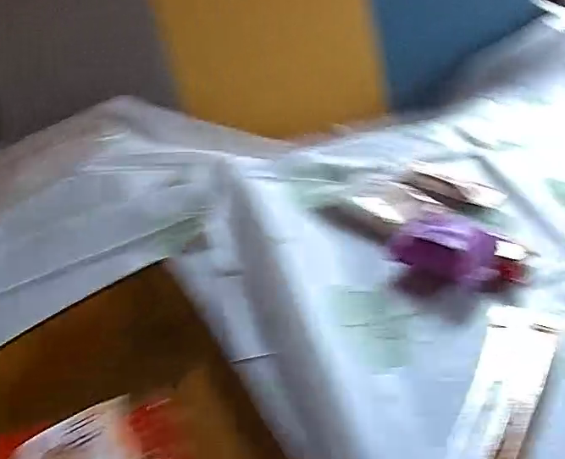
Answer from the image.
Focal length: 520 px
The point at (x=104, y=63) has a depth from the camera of 89.1 centimetres.
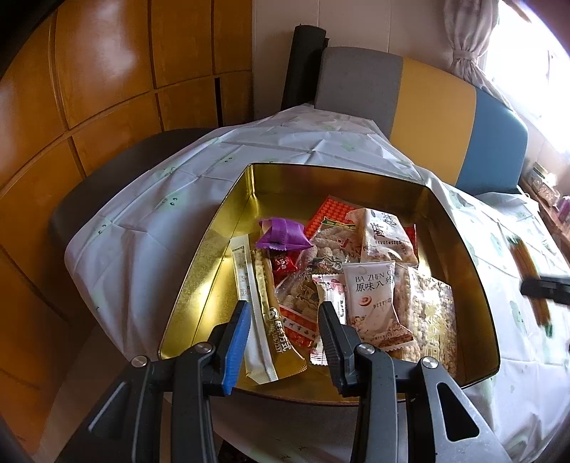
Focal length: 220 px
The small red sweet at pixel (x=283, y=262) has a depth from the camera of 20.7 centimetres.
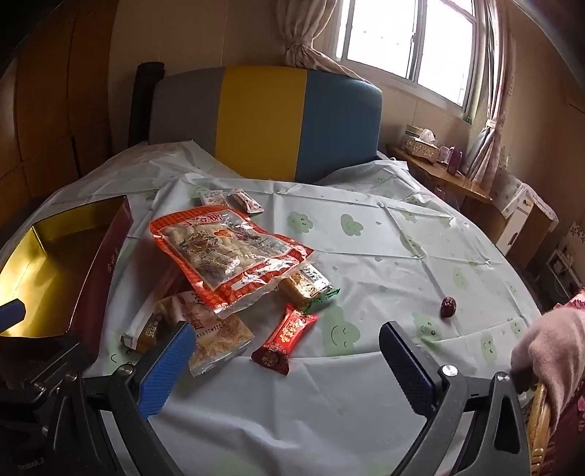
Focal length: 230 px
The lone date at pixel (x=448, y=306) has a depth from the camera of 25.1 centimetres.
